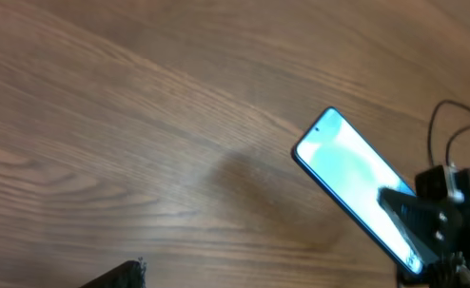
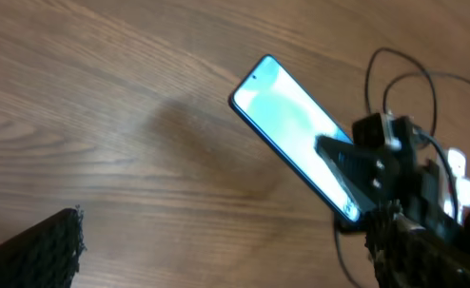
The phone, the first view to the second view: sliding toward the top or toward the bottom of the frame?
Toward the top
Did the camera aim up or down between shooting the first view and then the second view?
Down
